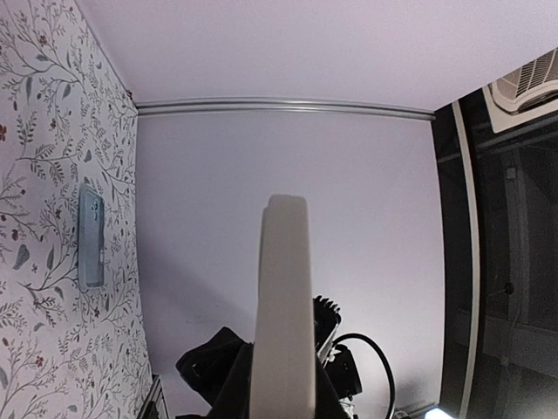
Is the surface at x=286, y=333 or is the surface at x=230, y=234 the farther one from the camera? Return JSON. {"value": "surface at x=230, y=234"}
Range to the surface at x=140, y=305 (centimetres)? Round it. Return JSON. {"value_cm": 64}
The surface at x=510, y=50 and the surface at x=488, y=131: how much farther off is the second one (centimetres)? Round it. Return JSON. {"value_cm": 138}
